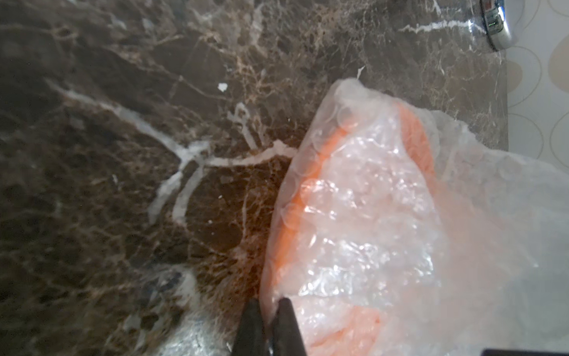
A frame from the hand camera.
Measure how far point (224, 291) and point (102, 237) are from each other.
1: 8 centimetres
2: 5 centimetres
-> 2
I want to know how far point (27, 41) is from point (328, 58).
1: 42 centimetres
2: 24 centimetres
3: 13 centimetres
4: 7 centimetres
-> 3
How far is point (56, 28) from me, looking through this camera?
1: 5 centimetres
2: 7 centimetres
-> 2
